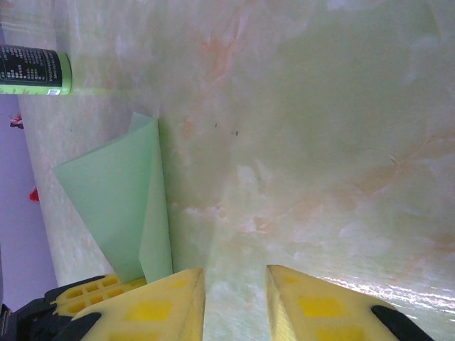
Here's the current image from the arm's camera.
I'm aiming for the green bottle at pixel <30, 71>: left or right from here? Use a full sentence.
To line up with the green bottle at pixel <30, 71>, the gripper must shift left.
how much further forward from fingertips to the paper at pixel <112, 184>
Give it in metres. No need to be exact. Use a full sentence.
Only counting the approach direction, the paper at pixel <112, 184> is forward of the fingertip plane by 0.10 m.
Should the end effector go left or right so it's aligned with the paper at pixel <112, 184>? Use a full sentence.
Aligning the TCP with the paper at pixel <112, 184> requires a shift to the left.
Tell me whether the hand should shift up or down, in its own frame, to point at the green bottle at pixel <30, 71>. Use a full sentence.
In the gripper's frame, pointing straight at the green bottle at pixel <30, 71> requires the gripper to move up.
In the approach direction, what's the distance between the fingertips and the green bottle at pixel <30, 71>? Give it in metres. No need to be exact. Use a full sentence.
The green bottle at pixel <30, 71> lies ahead of the gripper tips, along the gripper axis, by 0.24 m.
